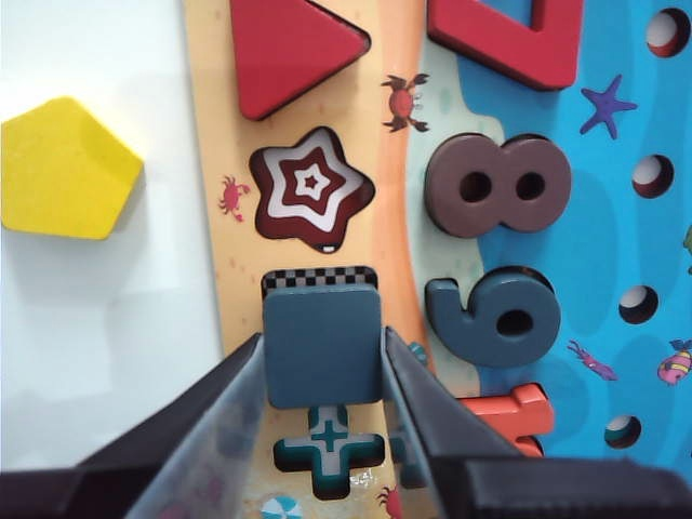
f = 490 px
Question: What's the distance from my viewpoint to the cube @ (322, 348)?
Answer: 5.3 inches

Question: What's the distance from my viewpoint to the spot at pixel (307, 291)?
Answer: 5.3 inches

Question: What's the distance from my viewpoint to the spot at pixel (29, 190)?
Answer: 4.6 inches

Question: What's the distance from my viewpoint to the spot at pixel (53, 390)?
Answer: 5.4 inches

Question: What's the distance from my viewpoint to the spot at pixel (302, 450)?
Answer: 6.4 inches

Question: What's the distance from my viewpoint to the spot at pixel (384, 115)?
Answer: 5.2 inches

